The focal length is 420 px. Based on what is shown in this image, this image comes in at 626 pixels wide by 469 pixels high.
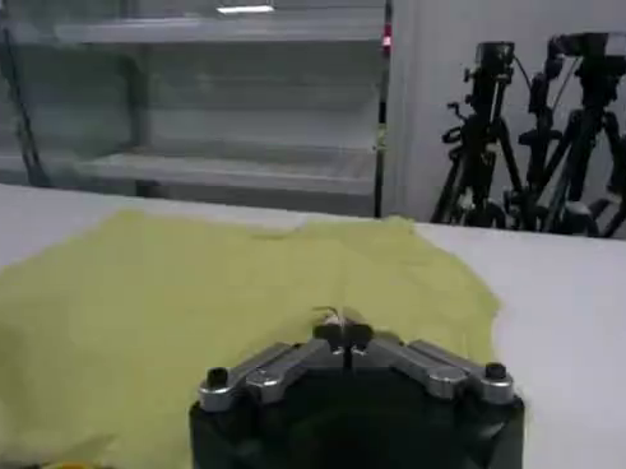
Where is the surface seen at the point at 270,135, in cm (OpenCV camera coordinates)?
(-14.3, -33.8, 146.4)

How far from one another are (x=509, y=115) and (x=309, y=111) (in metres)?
0.642

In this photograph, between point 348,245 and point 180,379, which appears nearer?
point 180,379

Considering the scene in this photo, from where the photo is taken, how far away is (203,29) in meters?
1.023

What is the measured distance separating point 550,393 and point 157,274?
38.6 centimetres

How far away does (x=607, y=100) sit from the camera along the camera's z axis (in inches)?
39.36

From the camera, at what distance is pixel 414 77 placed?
4.534ft

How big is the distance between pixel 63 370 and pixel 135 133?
1.404m

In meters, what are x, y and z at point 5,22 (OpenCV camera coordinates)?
(-0.757, -0.523, 1.079)

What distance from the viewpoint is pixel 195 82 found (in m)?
1.478

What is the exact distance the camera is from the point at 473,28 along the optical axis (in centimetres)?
131.5

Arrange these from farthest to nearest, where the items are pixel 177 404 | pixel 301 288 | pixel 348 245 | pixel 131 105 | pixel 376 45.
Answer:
pixel 131 105 > pixel 376 45 > pixel 348 245 > pixel 301 288 > pixel 177 404

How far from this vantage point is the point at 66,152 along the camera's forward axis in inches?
50.26

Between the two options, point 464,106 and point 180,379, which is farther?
point 464,106

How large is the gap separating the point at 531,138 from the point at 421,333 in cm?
86.6

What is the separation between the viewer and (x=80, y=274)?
0.466 meters

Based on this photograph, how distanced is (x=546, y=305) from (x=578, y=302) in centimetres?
3.5

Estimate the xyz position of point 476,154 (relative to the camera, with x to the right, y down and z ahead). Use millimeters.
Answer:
(393, -191, 999)

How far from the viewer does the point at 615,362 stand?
0.315 meters

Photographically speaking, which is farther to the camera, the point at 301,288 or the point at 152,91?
the point at 152,91

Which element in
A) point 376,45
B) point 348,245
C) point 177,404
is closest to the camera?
point 177,404

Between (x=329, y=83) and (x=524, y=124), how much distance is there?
633 millimetres

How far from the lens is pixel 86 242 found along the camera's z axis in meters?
0.547
